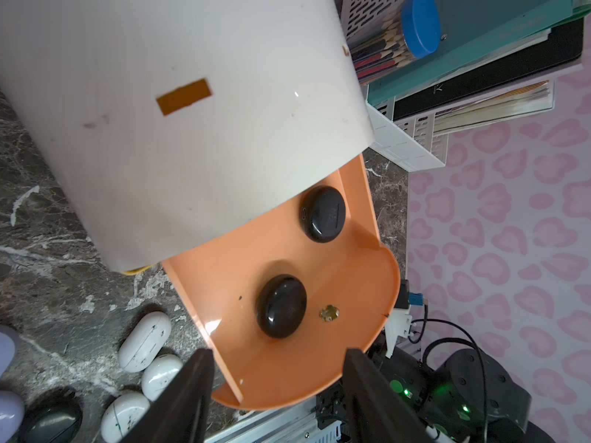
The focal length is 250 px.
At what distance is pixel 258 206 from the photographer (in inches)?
4.52

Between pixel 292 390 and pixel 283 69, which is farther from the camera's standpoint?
pixel 292 390

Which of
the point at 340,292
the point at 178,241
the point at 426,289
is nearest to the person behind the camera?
the point at 178,241

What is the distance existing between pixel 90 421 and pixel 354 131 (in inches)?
15.44

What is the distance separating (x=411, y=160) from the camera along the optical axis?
0.62m

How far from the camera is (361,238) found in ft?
0.87

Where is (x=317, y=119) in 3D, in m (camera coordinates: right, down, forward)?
(0.011, -0.050, 0.130)

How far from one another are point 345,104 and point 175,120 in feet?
0.32

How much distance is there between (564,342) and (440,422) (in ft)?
1.63

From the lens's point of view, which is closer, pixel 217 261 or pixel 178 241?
pixel 178 241

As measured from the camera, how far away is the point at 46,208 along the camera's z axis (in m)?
0.24

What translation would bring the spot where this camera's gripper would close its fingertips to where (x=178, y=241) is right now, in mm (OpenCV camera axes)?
(-48, -42, 16)

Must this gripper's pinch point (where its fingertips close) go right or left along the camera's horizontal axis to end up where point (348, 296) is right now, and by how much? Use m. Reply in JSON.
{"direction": "right", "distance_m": 0.054}

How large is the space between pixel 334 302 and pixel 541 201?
63.2cm

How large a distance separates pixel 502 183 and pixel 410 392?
0.55m

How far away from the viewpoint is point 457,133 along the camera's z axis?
2.305 ft

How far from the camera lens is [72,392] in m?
0.25

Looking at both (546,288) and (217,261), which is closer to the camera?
(217,261)

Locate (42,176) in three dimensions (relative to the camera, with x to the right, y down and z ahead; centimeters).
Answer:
(-26.1, -4.3, 23.6)

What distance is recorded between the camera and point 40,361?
23.8cm

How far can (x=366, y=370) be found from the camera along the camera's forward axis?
8.2 cm

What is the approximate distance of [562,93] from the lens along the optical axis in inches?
22.30

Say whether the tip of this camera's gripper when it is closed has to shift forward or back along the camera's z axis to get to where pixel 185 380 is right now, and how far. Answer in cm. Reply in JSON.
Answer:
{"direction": "back", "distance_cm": 2.3}

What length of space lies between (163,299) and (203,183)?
0.27m

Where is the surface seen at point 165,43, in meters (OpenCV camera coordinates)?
(-0.052, -0.067, 0.096)

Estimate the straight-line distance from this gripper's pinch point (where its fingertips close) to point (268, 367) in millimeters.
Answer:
108

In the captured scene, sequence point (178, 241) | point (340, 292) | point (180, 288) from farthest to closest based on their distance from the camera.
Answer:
1. point (340, 292)
2. point (180, 288)
3. point (178, 241)
